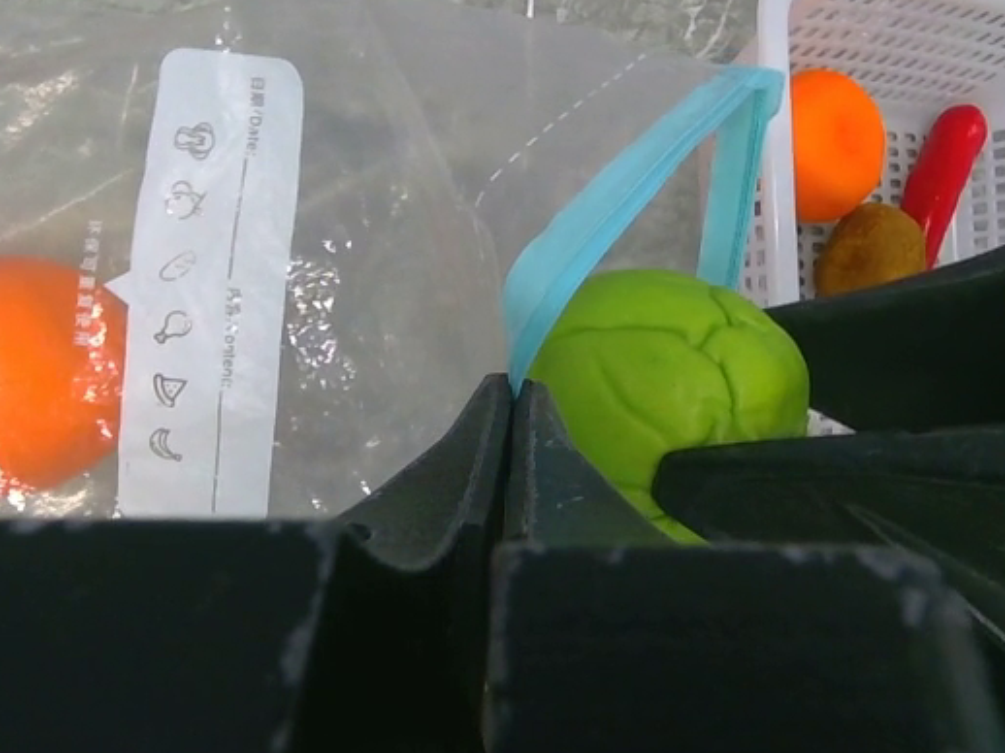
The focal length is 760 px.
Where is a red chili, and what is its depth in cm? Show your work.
Position in the image: (938, 175)
Opposite edges: (913, 170), (961, 190)
Apparent size = √((961 - 913)² + (190 - 170)²) = 52 px
Actual size ≈ 2.8 cm
Distance = focal length × actual size / apparent size = 760 × 2.8 / 52 = 40.9 cm
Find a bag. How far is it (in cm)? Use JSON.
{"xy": [305, 179], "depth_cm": 31.4}
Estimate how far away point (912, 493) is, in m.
0.129
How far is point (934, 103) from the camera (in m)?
0.445
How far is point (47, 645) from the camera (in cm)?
3.1
